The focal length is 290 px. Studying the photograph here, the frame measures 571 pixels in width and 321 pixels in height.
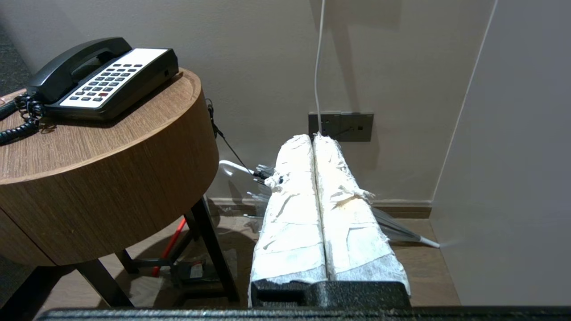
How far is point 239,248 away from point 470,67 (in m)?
0.808

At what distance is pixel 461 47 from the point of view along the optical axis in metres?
0.630

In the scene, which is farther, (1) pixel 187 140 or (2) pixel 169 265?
(2) pixel 169 265

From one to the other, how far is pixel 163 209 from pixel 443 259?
790 mm

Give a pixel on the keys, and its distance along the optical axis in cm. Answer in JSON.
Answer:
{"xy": [104, 82], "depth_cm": 45.6}

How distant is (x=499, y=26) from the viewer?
560 mm

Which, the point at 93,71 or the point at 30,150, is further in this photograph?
the point at 93,71

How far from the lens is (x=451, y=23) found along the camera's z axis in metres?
0.601

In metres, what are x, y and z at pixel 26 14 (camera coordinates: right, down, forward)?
(-0.611, -0.348, 0.659)

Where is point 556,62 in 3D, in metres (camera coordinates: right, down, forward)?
(0.400, -0.151, 0.421)

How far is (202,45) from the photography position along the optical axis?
2.210 ft

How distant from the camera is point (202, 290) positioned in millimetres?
775

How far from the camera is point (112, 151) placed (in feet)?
1.161

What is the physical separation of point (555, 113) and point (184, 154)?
0.561 metres

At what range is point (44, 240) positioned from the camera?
37.3 centimetres

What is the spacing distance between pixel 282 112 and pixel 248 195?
0.346 metres

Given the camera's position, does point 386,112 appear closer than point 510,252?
No

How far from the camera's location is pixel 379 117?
0.755 m
